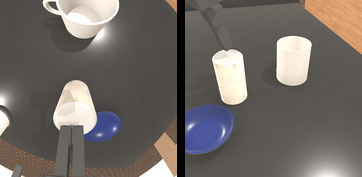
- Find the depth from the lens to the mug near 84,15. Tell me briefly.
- Around 182 millimetres.
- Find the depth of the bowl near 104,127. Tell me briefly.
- Around 294 millimetres.
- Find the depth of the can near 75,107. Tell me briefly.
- Around 124 millimetres.
